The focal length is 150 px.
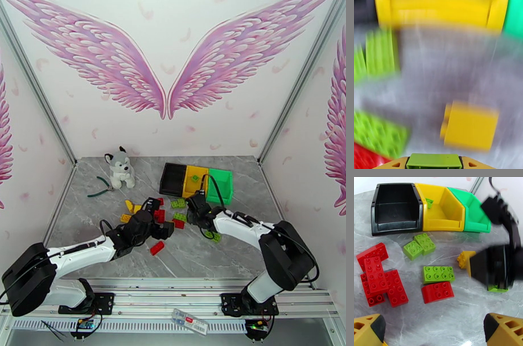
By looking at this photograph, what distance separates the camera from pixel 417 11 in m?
0.124

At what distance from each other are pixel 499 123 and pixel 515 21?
0.100m

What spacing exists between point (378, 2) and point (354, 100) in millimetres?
113

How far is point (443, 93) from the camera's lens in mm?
146

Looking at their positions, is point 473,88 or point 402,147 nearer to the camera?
point 402,147

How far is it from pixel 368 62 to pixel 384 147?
0.085m

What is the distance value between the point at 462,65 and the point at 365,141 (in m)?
0.126

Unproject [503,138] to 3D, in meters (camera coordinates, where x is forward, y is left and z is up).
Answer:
(0.133, -0.068, -0.055)

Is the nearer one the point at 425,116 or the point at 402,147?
the point at 402,147

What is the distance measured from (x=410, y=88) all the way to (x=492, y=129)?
0.291 ft

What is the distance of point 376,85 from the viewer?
0.503 ft

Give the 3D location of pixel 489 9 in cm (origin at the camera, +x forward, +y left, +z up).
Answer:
(11.2, -4.5, 6.7)

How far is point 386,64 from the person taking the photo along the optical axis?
136 mm

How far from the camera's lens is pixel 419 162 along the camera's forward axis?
2.64 inches

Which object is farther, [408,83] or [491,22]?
[408,83]

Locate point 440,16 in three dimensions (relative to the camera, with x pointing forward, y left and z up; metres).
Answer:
(0.125, -0.002, 0.062)

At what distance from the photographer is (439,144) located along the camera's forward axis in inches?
5.42

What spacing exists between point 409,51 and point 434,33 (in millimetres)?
34

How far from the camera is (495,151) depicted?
0.431 ft

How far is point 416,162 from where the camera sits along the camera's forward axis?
6.7cm

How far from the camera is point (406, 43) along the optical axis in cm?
15.8
